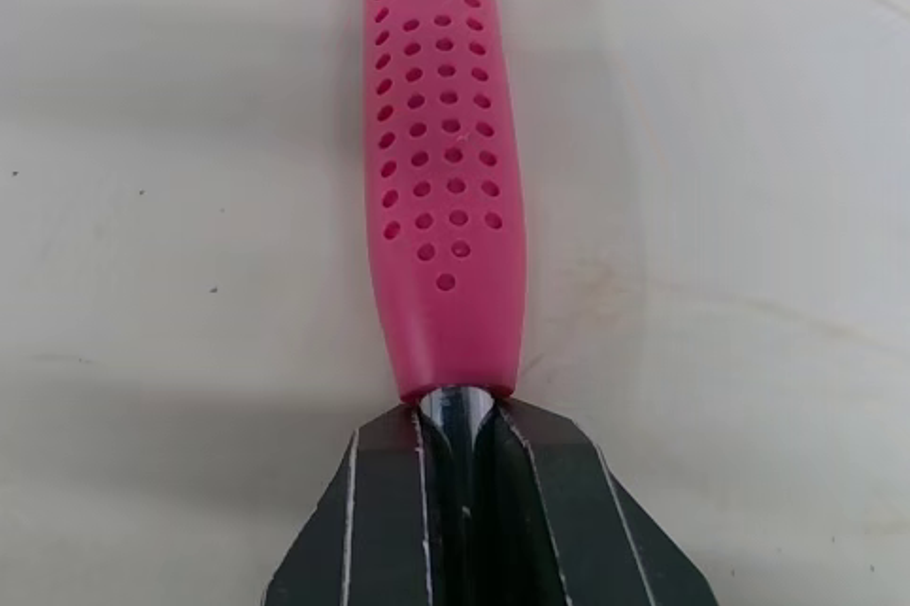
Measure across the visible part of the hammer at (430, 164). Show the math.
True size: about 2.1 cm
Edges: (367, 168), (518, 159)
Size in the image = sqrt((518 - 367)^2 + (168 - 159)^2) = 151 px
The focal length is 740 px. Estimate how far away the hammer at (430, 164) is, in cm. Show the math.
Depth = focal length * true size / size in the image = 740 * 2.1 / 151 = 10.3 cm
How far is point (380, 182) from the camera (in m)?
0.10
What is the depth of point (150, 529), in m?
0.10
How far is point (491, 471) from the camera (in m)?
0.09
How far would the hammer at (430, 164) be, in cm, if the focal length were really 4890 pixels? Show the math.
Depth = focal length * true size / size in the image = 4890 * 2.1 / 151 = 68.0 cm
